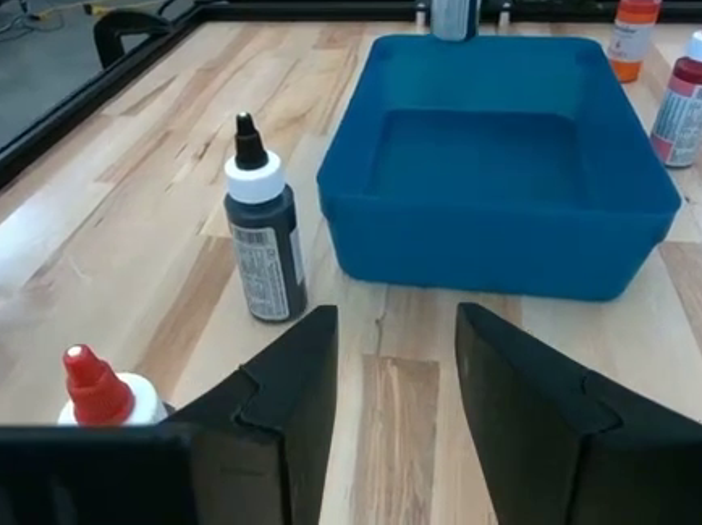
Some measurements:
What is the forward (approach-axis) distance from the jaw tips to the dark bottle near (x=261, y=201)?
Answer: 144mm.
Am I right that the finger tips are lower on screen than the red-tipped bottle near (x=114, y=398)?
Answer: No.
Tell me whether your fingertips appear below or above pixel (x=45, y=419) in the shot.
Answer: Above.
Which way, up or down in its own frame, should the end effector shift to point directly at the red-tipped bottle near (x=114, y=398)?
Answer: Down.
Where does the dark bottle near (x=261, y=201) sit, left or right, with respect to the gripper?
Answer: Left.
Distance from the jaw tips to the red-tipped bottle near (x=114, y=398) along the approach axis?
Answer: 19mm.
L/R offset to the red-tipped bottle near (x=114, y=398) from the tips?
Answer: Left 74mm.
